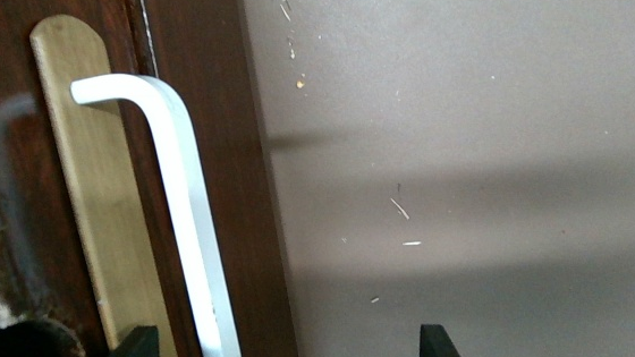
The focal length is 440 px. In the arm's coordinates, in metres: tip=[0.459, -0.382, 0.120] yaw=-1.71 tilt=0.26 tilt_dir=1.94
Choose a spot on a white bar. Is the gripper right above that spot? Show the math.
White bar: pixel (185, 221)
Where the gripper would land: (347, 223)
Gap right in the image ≈ -0.024 m
Gap up in the image ≈ 0.053 m
Image right, in the arm's axes = (cos(yaw), sin(yaw)) = (cos(-1.71), sin(-1.71)) = (-0.139, -0.990)
Image up, in the arm's axes = (-sin(yaw), cos(yaw)) = (0.990, -0.139)
Move = gap right × image right + gap up × image up = -0.024 × (-0.139, -0.990) + 0.053 × (0.990, -0.139) = (0.056, 0.016) m
Target = tip + move = (0.459, -0.382) + (0.056, 0.016) = (0.515, -0.366) m
Distance to move = √(0.056² + 0.016²) = 0.058 m
Lined up (within 0.02 m)? 0.058 ≥ 0.02, so no
